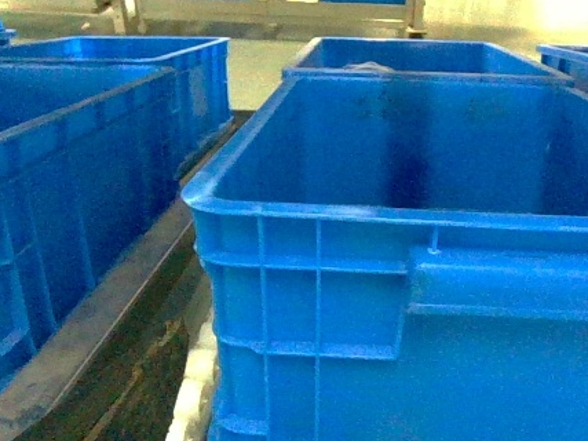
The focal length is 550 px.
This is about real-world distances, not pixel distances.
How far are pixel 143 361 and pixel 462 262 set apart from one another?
0.18 meters

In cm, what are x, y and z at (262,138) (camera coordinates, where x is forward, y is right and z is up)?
(41.5, -2.3, 6.1)

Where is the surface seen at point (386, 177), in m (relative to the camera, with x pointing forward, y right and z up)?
(0.672, 0.114, 0.054)

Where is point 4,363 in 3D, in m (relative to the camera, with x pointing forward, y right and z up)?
(0.383, -0.190, -0.095)

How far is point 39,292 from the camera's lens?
1.366 feet

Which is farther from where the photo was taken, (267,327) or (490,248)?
(267,327)

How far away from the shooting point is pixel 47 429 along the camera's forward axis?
0.253ft

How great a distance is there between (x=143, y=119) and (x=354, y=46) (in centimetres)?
58.0

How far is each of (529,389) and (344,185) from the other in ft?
1.40

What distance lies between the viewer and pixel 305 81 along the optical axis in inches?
25.27

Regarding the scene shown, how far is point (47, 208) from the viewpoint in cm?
42.3

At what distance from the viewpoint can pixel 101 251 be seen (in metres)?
0.51

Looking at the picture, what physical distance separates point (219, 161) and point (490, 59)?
847mm

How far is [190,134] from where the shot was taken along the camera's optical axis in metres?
0.89

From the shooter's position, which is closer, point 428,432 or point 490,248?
point 490,248

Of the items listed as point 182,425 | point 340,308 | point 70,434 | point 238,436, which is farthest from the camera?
point 182,425

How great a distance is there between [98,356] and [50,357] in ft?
0.10

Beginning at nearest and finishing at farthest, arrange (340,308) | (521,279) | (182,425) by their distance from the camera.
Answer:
(521,279), (340,308), (182,425)

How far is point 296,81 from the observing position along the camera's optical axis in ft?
2.07

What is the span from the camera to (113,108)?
53.0 cm

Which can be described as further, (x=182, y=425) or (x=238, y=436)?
(x=182, y=425)

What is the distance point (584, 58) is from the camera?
2.765 ft
